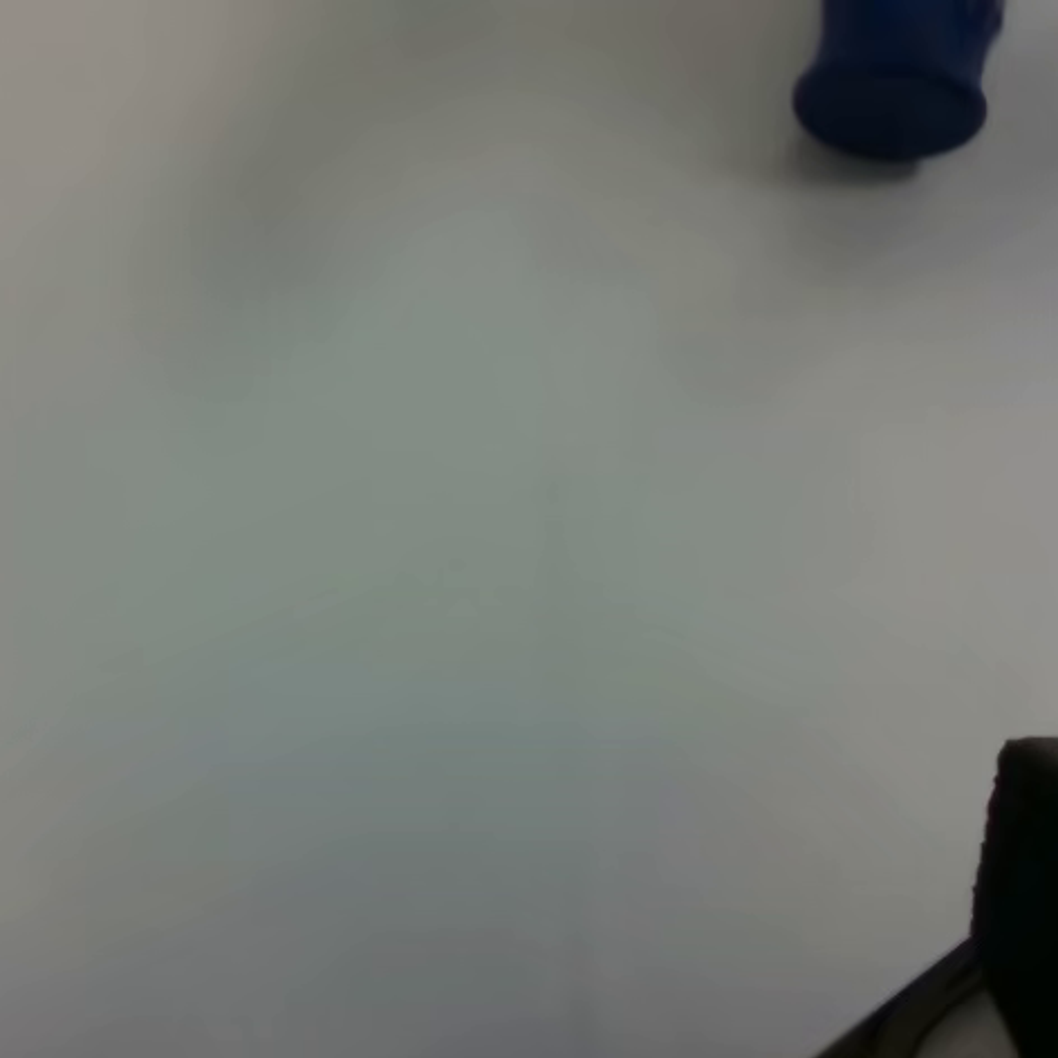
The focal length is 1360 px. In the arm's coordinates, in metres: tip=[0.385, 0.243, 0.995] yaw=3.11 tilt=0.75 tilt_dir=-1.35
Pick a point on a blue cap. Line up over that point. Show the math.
Blue cap: at (888, 90)
Where the gripper would land: (622, 932)
Error right in the image ≈ 0.088 m
Error up in the image ≈ 0.205 m
Image right, in the arm's axes = (cos(yaw), sin(yaw)) = (cos(3.11), sin(3.11)) = (-1.000, 0.032)
Image up, in the arm's axes = (-sin(yaw), cos(yaw)) = (-0.032, -1.000)
Move = error right · image right + error up · image up = 0.088 · (-1.000, 0.032) + 0.205 · (-0.032, -1.000) = (-0.095, -0.202) m
Goal = tip + move = (0.385, 0.243) + (-0.095, -0.202) = (0.290, 0.041) m
Distance to move = √((-0.095)² + (-0.202)²) = 0.223 m
Lined up before moving (within 0.02 m)? 0.223 ≥ 0.02, so no
